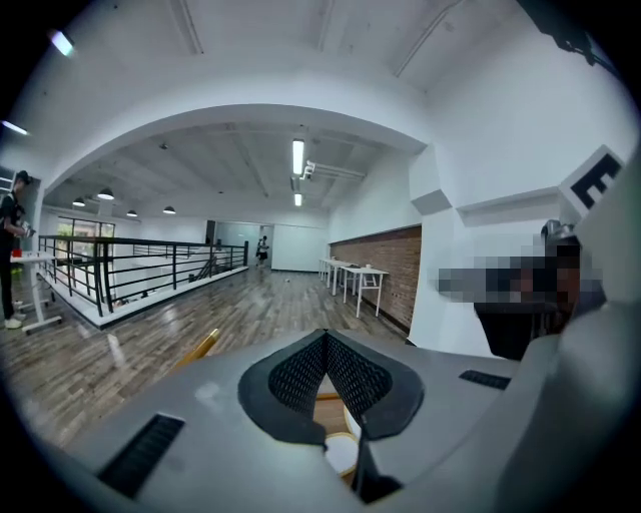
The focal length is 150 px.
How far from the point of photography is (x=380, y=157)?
95.16 inches

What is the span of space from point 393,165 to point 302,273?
5.023 meters

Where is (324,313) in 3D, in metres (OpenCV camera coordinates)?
(0.007, 0.937, 2.397)

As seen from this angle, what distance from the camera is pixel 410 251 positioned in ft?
6.130

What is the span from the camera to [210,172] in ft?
12.621

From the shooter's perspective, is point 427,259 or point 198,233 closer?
point 427,259

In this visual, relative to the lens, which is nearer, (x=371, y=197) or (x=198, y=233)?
(x=371, y=197)

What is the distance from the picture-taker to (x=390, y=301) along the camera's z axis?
7.175ft

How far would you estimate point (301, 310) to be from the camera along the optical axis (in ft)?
7.993

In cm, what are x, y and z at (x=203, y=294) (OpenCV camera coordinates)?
(-239.2, 76.3, 253.4)

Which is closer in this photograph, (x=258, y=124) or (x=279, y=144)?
(x=258, y=124)

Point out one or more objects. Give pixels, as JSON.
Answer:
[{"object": "slipper", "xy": [341, 454]}]

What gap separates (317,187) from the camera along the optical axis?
15.175 ft

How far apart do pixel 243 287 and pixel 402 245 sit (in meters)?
3.488

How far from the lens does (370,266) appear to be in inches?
112.61

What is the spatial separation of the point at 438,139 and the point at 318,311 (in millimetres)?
2775

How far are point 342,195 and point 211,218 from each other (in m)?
4.956

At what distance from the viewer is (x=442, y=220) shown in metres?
1.175
